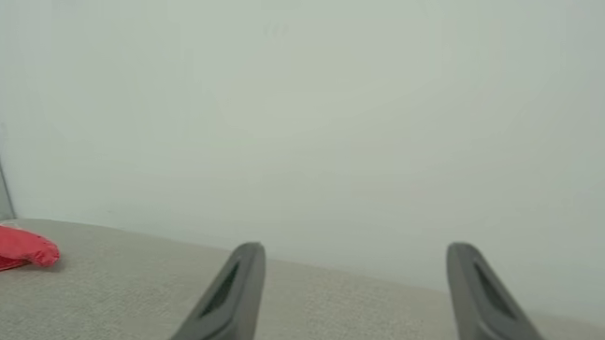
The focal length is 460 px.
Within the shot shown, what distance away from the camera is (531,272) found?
559 mm

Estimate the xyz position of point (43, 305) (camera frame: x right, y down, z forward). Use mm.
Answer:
(-230, 121, 414)

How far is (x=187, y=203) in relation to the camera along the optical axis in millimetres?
787

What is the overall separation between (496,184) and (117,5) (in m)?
0.617

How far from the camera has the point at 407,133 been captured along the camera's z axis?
0.596 metres

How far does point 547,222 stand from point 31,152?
0.916 meters

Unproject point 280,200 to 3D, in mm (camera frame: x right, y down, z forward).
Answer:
(-33, 46, 703)

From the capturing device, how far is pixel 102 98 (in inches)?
32.07

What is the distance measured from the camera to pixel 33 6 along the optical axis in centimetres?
83.1

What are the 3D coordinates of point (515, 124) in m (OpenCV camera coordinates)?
(0.254, -0.056, 0.536)

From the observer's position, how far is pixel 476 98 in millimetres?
550

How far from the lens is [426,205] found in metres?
0.603

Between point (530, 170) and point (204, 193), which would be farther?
point (204, 193)

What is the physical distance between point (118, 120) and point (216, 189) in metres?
0.210

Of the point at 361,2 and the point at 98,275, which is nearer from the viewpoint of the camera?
the point at 98,275

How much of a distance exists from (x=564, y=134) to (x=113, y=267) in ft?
1.723

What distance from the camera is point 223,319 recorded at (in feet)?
0.279

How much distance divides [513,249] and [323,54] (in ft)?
1.175

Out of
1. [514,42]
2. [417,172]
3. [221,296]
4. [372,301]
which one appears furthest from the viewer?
[417,172]

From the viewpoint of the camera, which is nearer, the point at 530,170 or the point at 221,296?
the point at 221,296

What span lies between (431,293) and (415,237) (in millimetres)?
179

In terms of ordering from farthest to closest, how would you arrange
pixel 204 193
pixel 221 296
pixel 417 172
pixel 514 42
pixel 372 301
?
pixel 204 193 > pixel 417 172 > pixel 514 42 > pixel 372 301 > pixel 221 296

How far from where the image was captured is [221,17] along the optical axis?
0.681 metres
